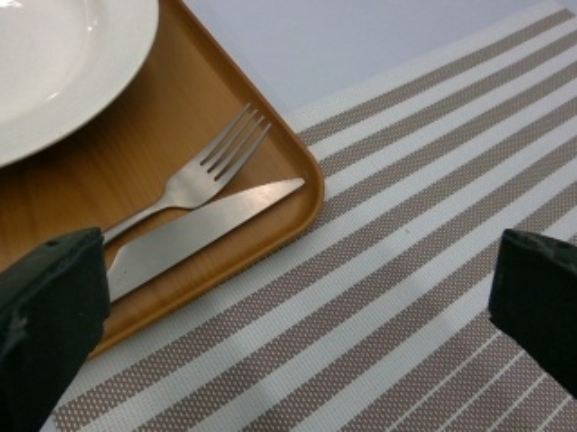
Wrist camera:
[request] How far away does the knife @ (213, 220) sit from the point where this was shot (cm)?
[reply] From where the picture was taken, the knife @ (213, 220) is about 18.9 centimeters away.
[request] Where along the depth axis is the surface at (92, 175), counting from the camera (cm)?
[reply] The depth of the surface at (92, 175) is 19.2 centimeters.
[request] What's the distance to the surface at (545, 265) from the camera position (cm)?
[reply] The camera is separated from the surface at (545, 265) by 7.7 centimeters.
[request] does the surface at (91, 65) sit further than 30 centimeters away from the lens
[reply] No.
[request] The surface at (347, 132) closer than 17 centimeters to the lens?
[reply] No.
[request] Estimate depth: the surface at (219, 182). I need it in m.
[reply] The surface at (219, 182) lies at roughly 0.201 meters from the camera.
